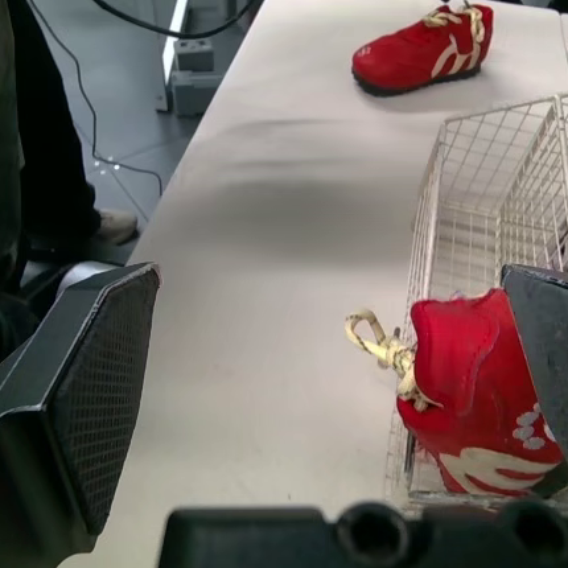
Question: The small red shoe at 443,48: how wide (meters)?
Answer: Around 0.063 meters

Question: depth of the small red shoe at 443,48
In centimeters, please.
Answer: Around 52.5 centimeters

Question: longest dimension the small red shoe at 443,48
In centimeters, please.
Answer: Around 15.3 centimeters

